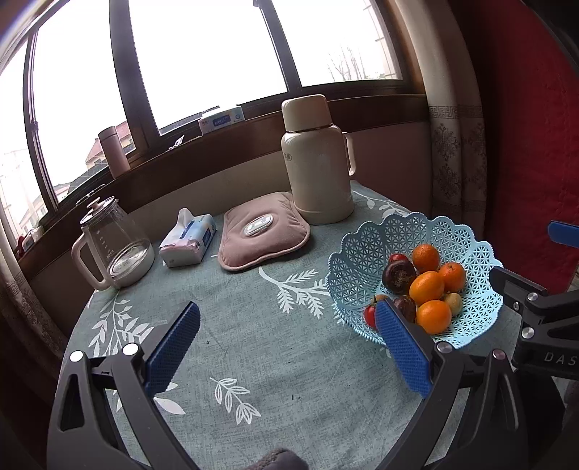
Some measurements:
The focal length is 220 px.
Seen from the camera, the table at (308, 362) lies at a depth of 211 millimeters.
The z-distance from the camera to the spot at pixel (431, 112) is 640 millimeters.
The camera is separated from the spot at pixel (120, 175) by 505 millimeters.
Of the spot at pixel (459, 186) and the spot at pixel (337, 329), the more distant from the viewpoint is the spot at pixel (459, 186).
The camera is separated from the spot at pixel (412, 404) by 137 millimeters.
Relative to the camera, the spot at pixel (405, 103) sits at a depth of 634 millimeters.
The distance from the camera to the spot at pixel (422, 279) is 214 millimeters.
